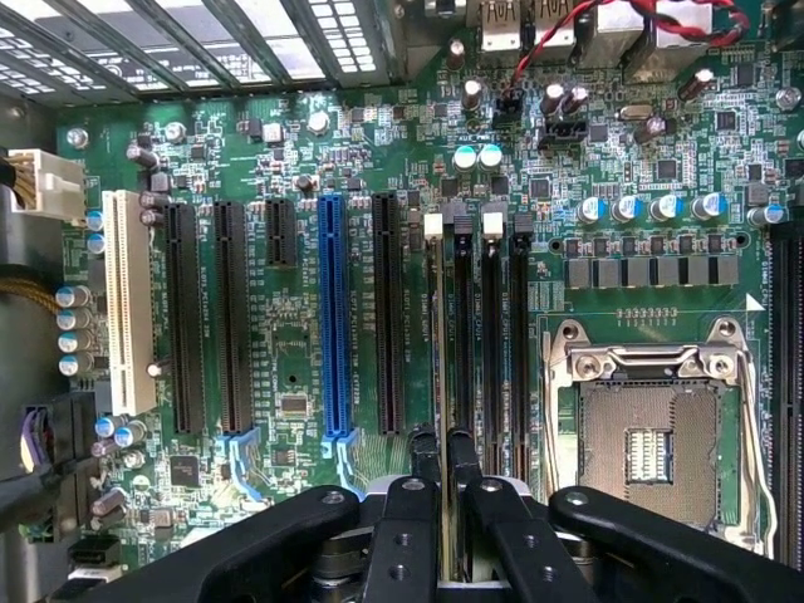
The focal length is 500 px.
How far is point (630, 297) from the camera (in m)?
0.182
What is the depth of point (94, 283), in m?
0.198
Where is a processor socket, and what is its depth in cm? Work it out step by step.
Position in the image: (653, 434)
Opposite edges: (544, 440), (758, 434)
Size in the image = √((758 − 544)² + (440 − 434)²) = 214 px
Real size ≈ 7.5 cm
Depth = focal length × real size ÷ size in the image = 500 × 7.5 ÷ 214 = 17.5 cm
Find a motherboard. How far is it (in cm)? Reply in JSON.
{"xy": [289, 366], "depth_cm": 19.5}
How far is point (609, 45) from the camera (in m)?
0.163
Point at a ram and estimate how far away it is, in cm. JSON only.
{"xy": [436, 352], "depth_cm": 18.7}
